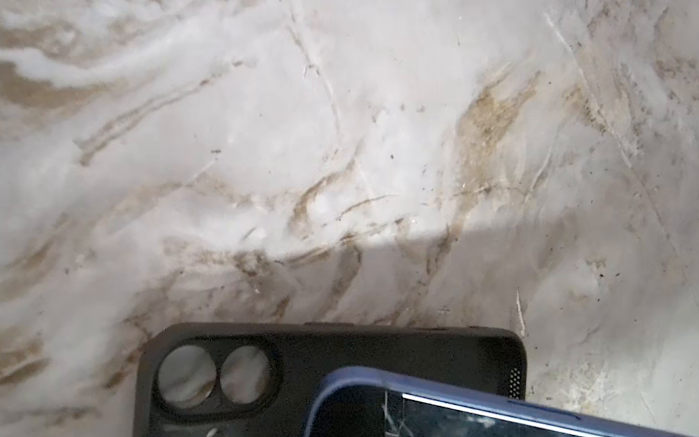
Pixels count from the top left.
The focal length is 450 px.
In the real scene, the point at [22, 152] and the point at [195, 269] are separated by 0.050 metres, point to point.
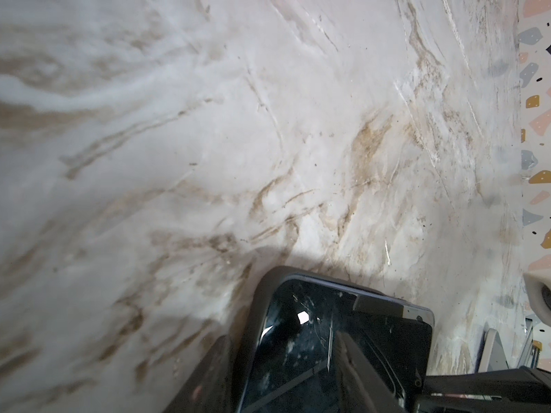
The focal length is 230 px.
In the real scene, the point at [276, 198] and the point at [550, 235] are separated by 0.667 metres, point to point.
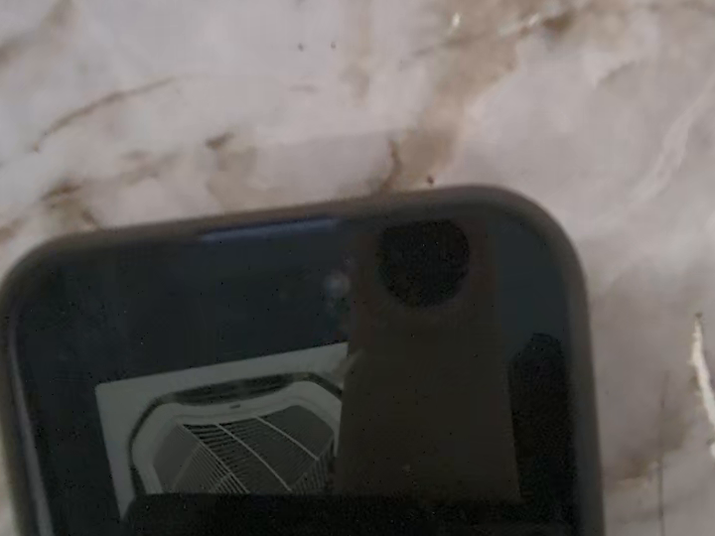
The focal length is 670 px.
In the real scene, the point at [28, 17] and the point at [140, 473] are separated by 0.059 metres, point to point.
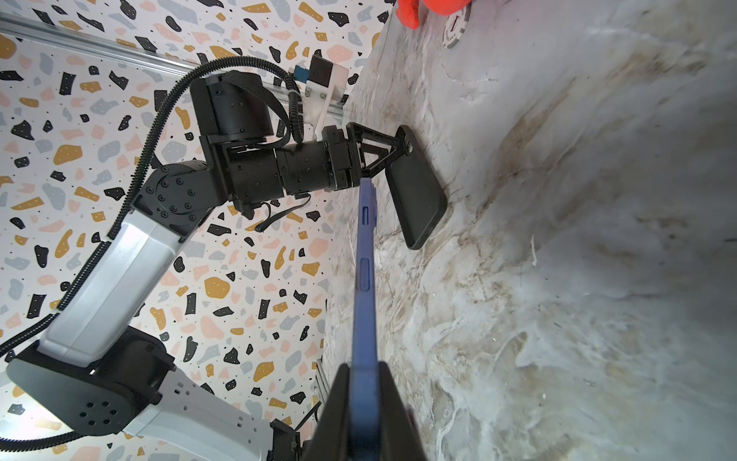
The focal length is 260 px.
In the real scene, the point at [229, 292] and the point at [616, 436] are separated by 0.780 metres, point to point.
